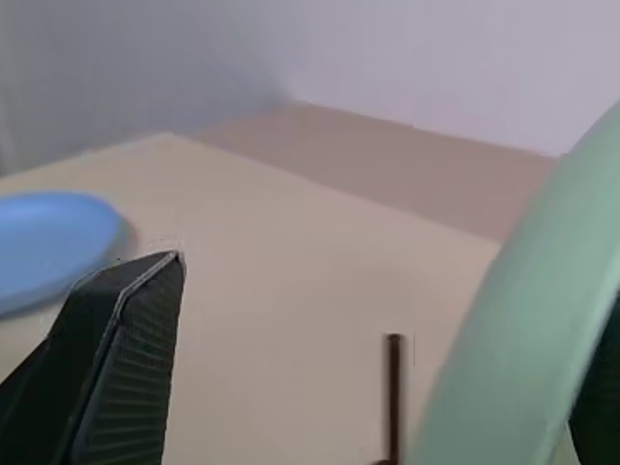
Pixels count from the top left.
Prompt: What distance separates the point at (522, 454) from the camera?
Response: 6.9 cm

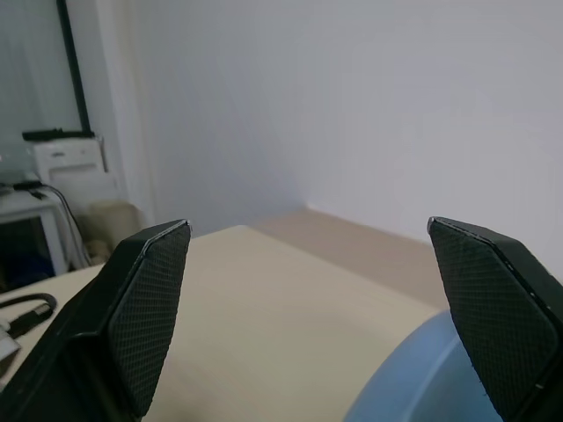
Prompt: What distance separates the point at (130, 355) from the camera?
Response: 6.3 cm

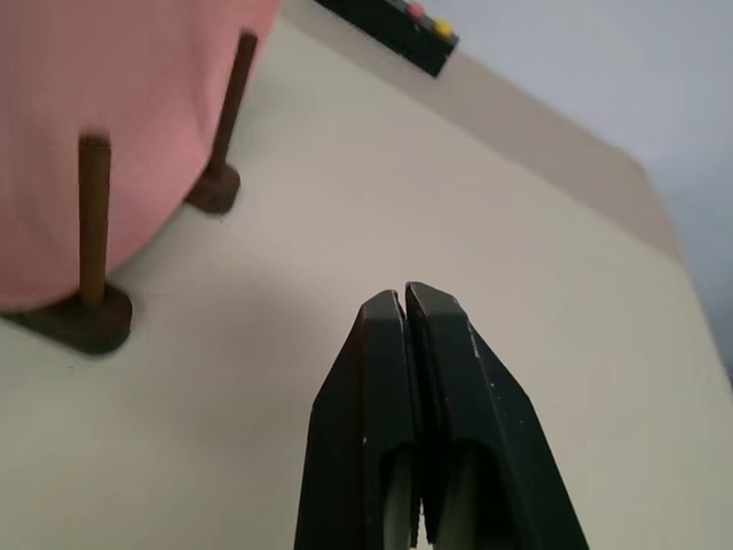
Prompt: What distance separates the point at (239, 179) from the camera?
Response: 22.9 cm

